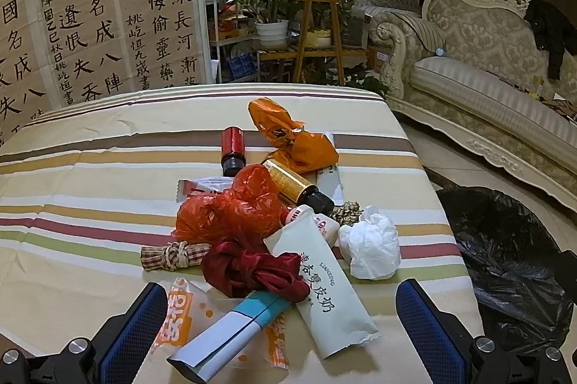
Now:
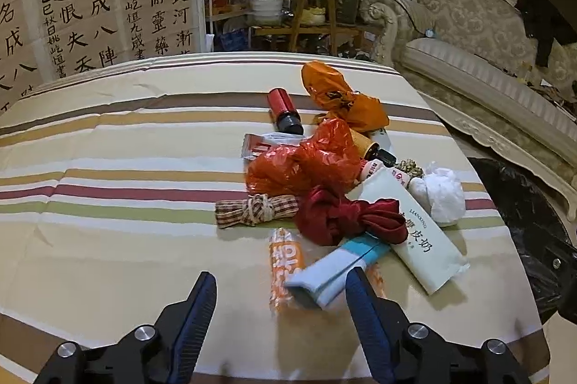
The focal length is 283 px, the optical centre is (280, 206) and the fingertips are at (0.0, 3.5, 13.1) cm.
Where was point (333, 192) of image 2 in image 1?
[240, 243]
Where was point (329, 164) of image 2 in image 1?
[240, 214]
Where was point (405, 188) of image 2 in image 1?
[326, 238]
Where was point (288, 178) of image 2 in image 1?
[202, 227]
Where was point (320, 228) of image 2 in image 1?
[221, 280]
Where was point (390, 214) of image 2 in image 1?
[281, 272]
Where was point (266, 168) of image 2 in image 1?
[185, 217]
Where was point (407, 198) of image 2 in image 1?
[322, 250]
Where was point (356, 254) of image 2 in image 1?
[249, 315]
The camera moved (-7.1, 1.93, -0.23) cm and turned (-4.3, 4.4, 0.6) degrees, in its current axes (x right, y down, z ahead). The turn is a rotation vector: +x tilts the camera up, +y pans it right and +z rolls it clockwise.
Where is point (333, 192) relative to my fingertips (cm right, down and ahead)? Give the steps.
Match in image 1: (240, 243)
Lens distortion: small
Without the rotation = (240, 243) rotated by (4.3, -4.4, -0.6) degrees = (218, 222)
Shift in x = 218 − 333 = -115 px
Pixels from centre = 218 − 280 = -62 px
Depth = (focal length × move right − pixels from centre × move ahead) / shift = (283 × (-7.1) − (-62) × (-0.23)) / (-115) = (-2009.3 − 14.26) / (-115) = -2023.56 / (-115) = 17.6 cm
Right of the camera = (x − centre x) × depth / focal length = (333 − 280) × 17.6 / 283 = 3.3 cm
Down from the camera = (y − centre y) × depth / focal length = (192 − 206) × 17.6 / 283 = -0.9 cm
From the fingertips = (right, down, depth) − fingertips = (3.3, -0.9, 17.6) − (0.0, 3.5, 13.1) = (3.3, -4.4, 4.5) cm
Is that point where the fingertips would close? no
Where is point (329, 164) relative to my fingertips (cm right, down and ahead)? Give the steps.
Match in image 1: (240, 214)
Lens distortion: small
Without the rotation = (240, 214) rotated by (4.3, -4.4, -0.6) degrees = (217, 193)
Shift in x = 217 − 329 = -112 px
Pixels from centre = 217 − 280 = -63 px
Depth = (focal length × move right − pixels from centre × move ahead) / shift = (283 × (-7.1) − (-63) × (-0.23)) / (-112) = (-2009.3 − 14.49) / (-112) = -2023.79 / (-112) = 18.1 cm
Right of the camera ≈ 3.2 cm
Down from the camera ≈ -2.8 cm
From the fingertips = (right, down, depth) − fingertips = (3.2, -2.8, 18.1) − (0.0, 3.5, 13.1) = (3.2, -6.3, 5.0) cm
Is that point where the fingertips would close? no
